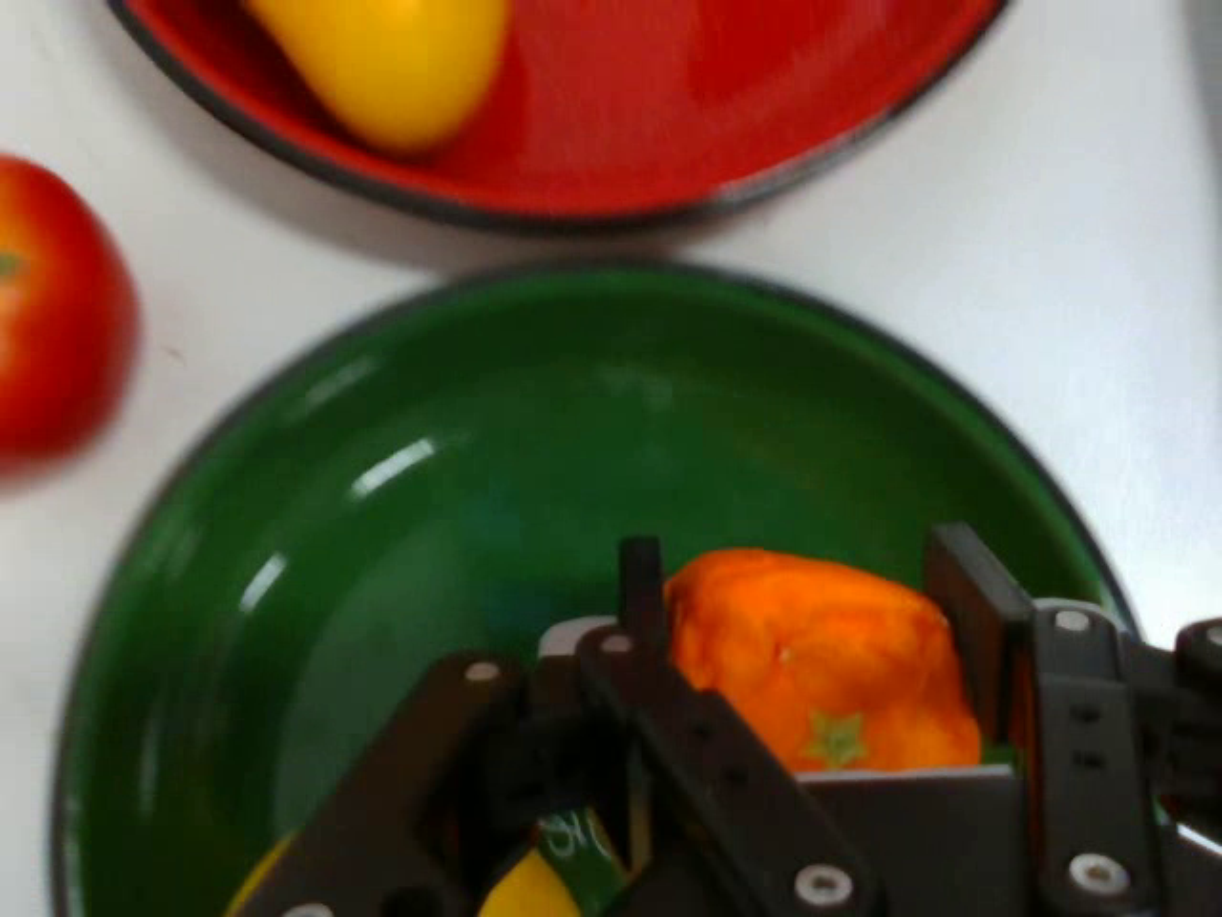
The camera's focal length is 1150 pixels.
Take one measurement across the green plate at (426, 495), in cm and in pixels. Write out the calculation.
True span ≈ 18.4 cm
Opposite edges: (74, 686), (967, 393)
Span in the image = √((967 - 74)² + (686 - 393)²) = 940 px
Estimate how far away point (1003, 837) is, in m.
0.106
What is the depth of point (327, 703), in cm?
24.9
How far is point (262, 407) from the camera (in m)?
0.232
